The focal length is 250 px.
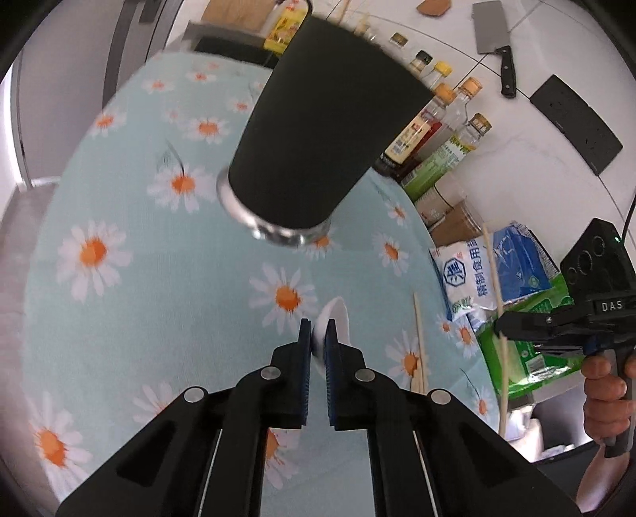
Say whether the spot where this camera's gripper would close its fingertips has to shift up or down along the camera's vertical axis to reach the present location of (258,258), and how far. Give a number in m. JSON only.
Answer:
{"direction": "up", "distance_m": 0.040}

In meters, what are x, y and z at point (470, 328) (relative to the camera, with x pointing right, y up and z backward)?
(0.222, -0.091, -0.302)

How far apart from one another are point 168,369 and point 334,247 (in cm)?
17.8

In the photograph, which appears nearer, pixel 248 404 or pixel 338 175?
pixel 248 404

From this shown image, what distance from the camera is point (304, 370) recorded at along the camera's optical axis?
8.3cm

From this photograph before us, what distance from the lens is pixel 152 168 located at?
172mm

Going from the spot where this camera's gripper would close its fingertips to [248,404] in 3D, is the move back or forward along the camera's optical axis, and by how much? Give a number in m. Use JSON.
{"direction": "back", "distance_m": 0.067}

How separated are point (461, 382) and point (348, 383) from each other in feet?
0.802

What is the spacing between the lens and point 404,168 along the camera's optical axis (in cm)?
39.8

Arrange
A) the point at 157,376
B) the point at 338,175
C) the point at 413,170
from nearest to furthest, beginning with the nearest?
the point at 157,376, the point at 338,175, the point at 413,170

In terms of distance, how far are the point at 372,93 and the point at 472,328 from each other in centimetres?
33.6

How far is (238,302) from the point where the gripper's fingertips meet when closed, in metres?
0.062

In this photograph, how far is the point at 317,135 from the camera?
0.135 meters

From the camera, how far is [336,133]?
0.134 metres

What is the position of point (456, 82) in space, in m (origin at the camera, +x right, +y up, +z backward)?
(0.278, 0.371, -0.334)

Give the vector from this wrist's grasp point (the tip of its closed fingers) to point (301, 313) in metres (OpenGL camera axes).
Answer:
(-0.013, -0.001, -0.050)

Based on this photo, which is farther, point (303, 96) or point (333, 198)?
point (333, 198)

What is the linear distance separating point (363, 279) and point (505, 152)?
343mm

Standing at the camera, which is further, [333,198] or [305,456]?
[333,198]

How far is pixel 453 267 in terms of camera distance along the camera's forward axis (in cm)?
29.8

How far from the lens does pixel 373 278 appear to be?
0.242m

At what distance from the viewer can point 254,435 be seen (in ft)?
0.169

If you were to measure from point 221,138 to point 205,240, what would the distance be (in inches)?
5.84

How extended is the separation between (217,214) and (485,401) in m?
0.386

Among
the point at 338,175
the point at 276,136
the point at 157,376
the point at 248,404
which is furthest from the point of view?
the point at 338,175

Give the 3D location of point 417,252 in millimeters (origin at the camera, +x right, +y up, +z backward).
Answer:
(137, 18, -321)

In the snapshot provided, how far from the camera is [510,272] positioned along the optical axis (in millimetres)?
264
